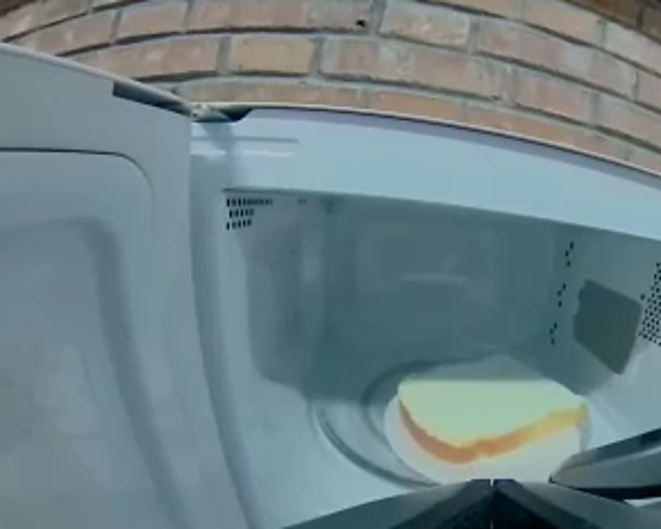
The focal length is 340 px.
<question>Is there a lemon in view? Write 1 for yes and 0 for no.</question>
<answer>0</answer>
<question>Guess how far pixel (657, 228) is from the lens. Answer in cm. Tell me briefly.</question>
<answer>Estimated at 11.7 centimeters.</answer>
